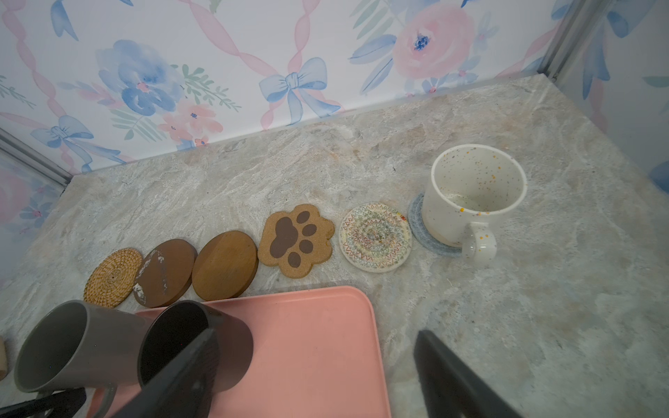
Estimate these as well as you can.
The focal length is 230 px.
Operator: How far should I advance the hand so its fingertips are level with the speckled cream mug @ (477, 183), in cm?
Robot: 22.3 cm.
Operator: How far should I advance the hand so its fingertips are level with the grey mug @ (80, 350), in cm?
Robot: 8.8 cm.
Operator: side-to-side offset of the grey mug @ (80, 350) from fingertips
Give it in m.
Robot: Left by 0.232 m.
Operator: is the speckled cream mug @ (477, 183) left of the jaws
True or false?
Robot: False.
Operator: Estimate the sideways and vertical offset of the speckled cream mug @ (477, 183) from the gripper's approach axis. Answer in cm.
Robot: Right by 21.4 cm; down by 2.3 cm.
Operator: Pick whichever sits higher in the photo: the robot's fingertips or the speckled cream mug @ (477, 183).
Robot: The speckled cream mug @ (477, 183).
